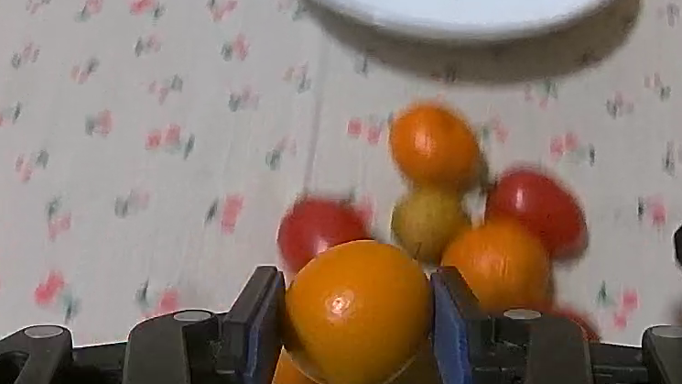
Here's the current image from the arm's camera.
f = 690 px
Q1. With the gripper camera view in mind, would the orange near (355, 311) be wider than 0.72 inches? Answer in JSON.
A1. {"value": true}

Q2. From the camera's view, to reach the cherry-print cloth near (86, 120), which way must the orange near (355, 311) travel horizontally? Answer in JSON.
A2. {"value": "left"}

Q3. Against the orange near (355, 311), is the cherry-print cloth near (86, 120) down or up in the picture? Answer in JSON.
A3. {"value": "up"}

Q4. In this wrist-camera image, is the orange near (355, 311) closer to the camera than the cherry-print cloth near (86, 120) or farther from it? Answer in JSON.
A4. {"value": "closer"}

